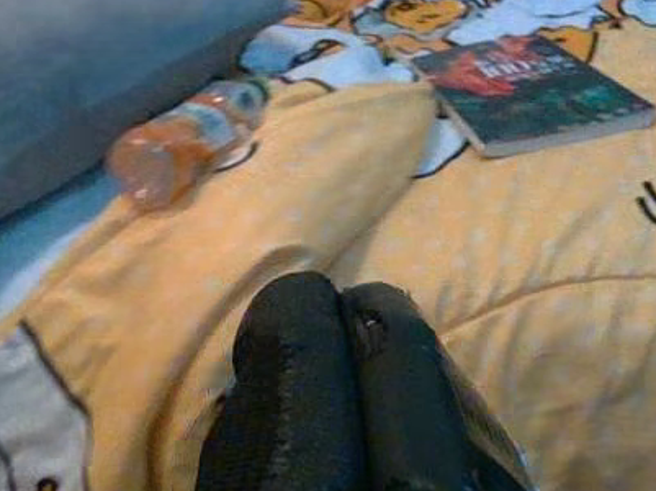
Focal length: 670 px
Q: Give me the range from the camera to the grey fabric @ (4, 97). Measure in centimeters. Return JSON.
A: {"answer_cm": 48.9}
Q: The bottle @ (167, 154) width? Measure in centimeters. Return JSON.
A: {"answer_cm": 5.2}
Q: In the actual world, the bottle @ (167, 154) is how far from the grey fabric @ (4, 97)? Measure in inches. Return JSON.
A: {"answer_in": 5.5}
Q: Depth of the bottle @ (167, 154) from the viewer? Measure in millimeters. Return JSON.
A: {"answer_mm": 455}
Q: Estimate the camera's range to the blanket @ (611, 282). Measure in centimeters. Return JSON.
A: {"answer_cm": 42.5}
